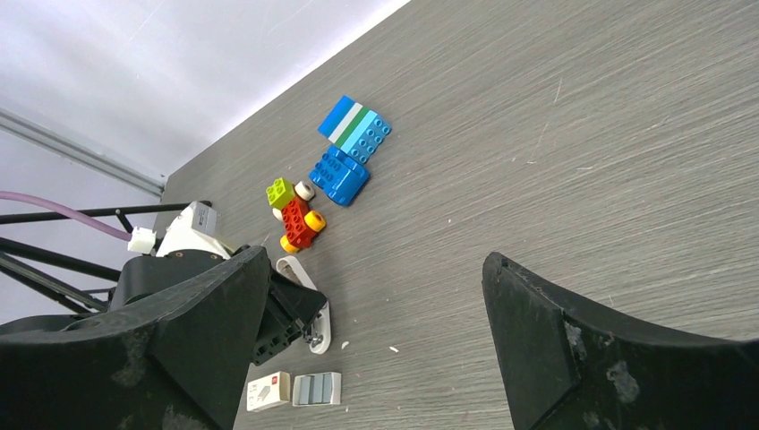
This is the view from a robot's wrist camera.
sideways offset the staples vs gripper
A) 6.4 centimeters left B) 6.4 centimeters right
Answer: A)
How far ahead of the fingertips is the staples, measured along the gripper's pointing direction?
A) 4.7 centimeters B) 3.2 centimeters
Answer: B)
